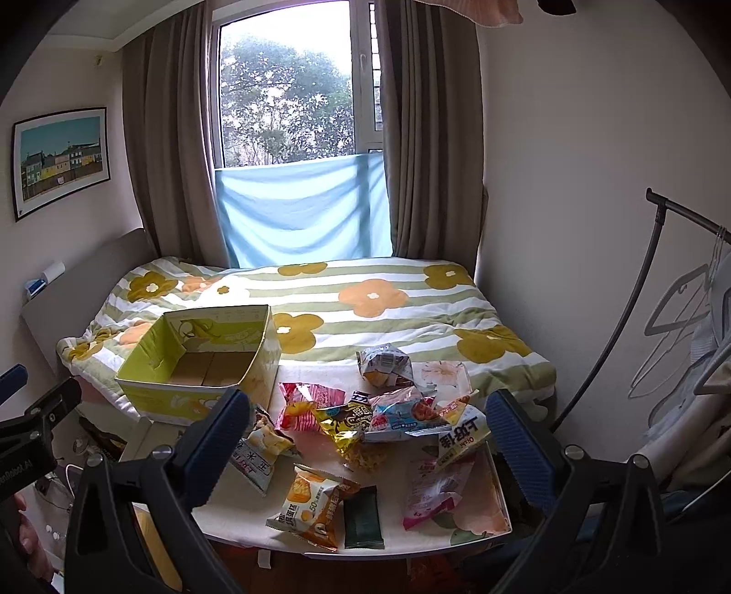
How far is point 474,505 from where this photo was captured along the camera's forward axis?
0.32 meters

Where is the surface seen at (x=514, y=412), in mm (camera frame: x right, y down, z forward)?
(57, 38, 92)

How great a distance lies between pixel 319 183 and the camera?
5.078 feet

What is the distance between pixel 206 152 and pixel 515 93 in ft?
5.27

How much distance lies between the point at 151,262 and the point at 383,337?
4.889 ft

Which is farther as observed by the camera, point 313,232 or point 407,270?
point 313,232

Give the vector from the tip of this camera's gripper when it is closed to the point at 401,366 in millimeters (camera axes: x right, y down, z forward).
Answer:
(66, 63, 382)

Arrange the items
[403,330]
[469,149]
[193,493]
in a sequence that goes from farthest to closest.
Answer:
[469,149]
[403,330]
[193,493]

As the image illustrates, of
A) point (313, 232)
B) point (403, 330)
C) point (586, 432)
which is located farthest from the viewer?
point (313, 232)

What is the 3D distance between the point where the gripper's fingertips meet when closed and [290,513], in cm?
28.7

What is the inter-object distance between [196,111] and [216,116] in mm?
167

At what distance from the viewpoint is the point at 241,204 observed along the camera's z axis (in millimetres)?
1540

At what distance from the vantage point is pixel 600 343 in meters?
0.60

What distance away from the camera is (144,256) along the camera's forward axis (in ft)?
4.58

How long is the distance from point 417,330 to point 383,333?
4.96 inches

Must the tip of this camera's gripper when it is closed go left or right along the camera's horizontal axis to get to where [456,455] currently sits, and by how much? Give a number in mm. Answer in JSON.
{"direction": "right", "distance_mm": 126}

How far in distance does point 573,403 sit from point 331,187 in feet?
5.23

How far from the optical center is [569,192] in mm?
670

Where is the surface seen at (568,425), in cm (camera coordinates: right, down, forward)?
(68.7, 38.3, 71.3)

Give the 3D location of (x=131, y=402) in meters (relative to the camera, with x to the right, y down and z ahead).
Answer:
(-0.474, 0.182, 0.401)

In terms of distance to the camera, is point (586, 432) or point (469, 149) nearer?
point (586, 432)

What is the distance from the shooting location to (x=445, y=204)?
1.45 metres

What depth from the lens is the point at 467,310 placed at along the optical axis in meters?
1.08

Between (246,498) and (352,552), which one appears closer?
(352,552)

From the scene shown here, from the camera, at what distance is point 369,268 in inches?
56.32

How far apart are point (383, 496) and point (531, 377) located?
554 mm

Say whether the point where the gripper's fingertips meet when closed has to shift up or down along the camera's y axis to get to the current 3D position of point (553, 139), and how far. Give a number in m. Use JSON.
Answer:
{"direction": "up", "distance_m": 0.627}
